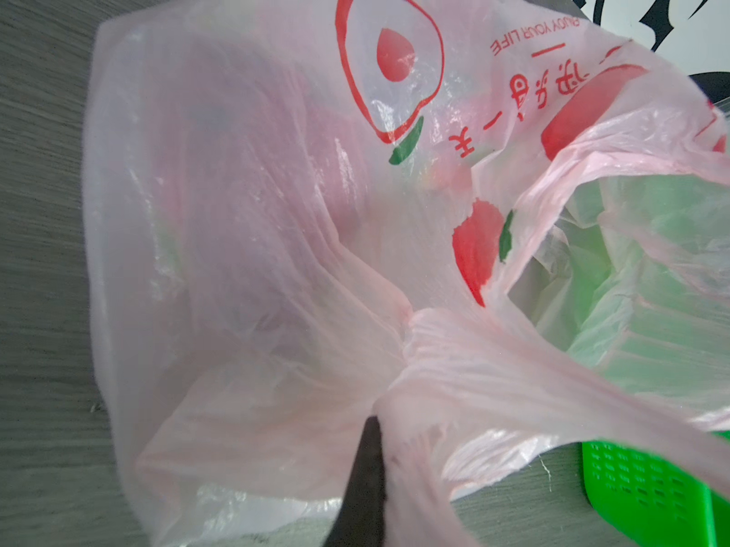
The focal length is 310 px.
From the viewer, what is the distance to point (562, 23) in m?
0.148

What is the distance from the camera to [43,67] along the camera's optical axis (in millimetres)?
151

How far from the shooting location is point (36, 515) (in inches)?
5.18

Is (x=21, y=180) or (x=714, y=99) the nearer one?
(x=21, y=180)

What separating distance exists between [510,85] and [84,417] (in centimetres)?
24.6

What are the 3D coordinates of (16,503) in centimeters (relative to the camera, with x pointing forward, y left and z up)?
(13.0, 13.6, -8.4)

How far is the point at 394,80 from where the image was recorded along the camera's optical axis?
153 millimetres

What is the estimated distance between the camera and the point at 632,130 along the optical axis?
0.133 meters

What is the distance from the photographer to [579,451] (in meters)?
0.287

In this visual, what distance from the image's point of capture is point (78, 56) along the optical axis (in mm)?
158

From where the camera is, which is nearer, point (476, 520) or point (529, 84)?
point (529, 84)

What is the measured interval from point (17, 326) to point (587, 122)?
264 mm

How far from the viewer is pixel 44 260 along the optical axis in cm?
14.2

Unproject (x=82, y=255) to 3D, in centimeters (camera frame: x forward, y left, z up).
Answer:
(14.8, 13.1, 0.8)

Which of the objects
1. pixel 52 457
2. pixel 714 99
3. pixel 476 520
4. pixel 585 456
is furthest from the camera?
pixel 714 99

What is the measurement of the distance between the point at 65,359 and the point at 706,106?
1.014 feet

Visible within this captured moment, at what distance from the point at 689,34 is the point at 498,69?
27.95 inches
